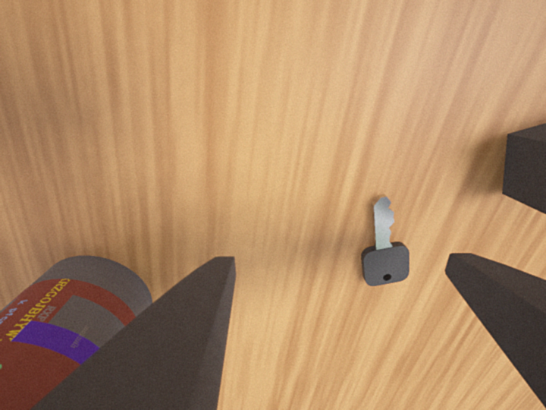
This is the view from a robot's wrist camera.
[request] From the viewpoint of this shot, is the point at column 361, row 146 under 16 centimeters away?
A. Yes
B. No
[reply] A
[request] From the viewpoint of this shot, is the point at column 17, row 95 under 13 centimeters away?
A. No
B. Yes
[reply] B
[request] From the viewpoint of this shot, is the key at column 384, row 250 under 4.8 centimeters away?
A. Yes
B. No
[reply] B
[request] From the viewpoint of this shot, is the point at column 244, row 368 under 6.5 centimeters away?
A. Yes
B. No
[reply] B
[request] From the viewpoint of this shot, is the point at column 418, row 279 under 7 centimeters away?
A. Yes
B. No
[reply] B
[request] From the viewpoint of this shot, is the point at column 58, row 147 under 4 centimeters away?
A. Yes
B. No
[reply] B
